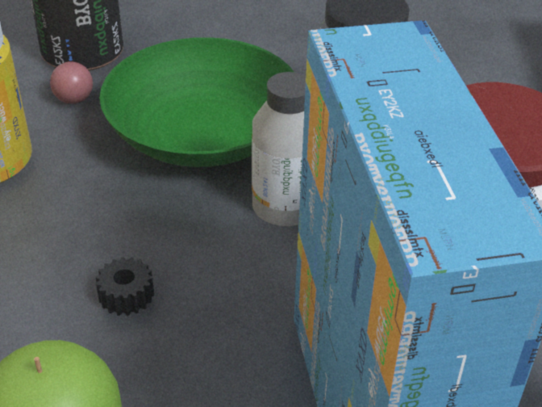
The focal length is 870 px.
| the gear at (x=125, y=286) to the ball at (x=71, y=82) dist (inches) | 8.8 |
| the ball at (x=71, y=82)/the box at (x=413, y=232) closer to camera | box |
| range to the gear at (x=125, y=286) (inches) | 21.9 |
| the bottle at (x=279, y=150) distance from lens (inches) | 22.8 |
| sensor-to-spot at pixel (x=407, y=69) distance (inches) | 15.4 |
